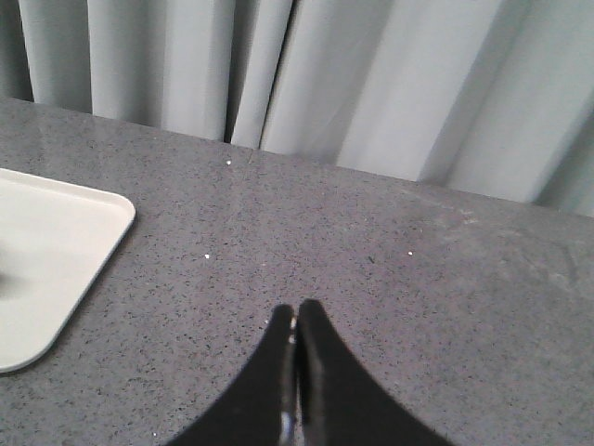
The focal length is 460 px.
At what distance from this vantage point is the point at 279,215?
1.802 ft

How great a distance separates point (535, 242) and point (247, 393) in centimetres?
62.0

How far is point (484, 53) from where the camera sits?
56.4 cm

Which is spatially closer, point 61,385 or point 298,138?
point 61,385

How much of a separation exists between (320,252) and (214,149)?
0.231 metres

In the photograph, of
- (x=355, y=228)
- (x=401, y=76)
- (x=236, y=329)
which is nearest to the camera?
(x=236, y=329)

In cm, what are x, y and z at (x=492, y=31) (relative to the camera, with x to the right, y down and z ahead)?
(23.4, -21.3, 54.3)

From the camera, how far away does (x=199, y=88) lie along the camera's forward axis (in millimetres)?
615

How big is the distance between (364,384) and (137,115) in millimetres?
666

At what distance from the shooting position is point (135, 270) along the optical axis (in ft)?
1.440

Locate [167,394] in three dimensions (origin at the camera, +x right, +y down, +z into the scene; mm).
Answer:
(-96, 138, 349)

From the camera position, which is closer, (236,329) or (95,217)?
(236,329)

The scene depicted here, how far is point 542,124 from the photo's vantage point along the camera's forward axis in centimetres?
62.0

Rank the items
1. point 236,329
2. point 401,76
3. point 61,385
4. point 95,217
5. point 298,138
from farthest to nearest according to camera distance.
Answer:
point 298,138
point 401,76
point 95,217
point 236,329
point 61,385

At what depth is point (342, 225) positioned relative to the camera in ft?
1.825

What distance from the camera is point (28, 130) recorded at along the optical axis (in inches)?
23.15

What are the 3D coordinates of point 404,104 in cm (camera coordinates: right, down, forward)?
(14.9, -14.6, 62.1)

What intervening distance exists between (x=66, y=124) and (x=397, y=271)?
1.546ft

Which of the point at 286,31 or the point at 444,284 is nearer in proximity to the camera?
the point at 444,284

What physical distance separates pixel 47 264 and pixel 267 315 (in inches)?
8.14

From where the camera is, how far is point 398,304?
470 millimetres

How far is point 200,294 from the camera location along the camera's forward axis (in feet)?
1.417

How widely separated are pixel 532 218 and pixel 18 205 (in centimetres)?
64.3
